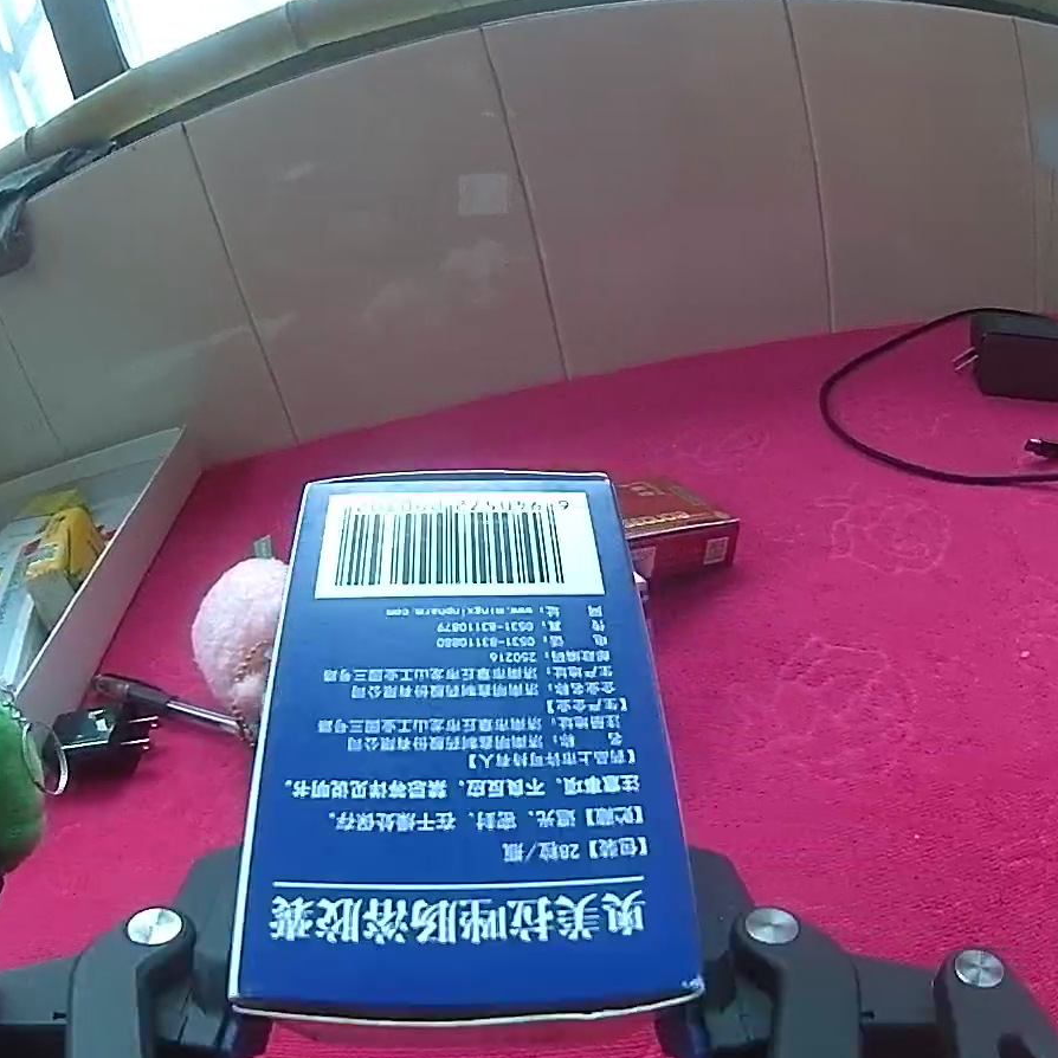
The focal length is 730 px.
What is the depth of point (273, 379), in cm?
48.7
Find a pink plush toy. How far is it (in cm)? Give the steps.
Pixel: (237, 620)
Opposite edges: (220, 700), (250, 559)
Span in pixels = sqrt((250 - 220)^2 + (700 - 559)^2) = 144 px
Real span ≈ 5.8 cm
Depth = focal length * real span / span in pixels = 730 * 5.8 / 144 = 29.4 cm
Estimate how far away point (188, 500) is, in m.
0.491
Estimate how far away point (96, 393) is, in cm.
49.1
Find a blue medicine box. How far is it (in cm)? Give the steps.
Pixel: (460, 807)
Opposite edges: (260, 751), (667, 745)
Span in pixels = sqrt((667 - 260)^2 + (751 - 745)^2) = 407 px
Real span ≈ 4.8 cm
Depth = focal length * real span / span in pixels = 730 * 4.8 / 407 = 8.6 cm
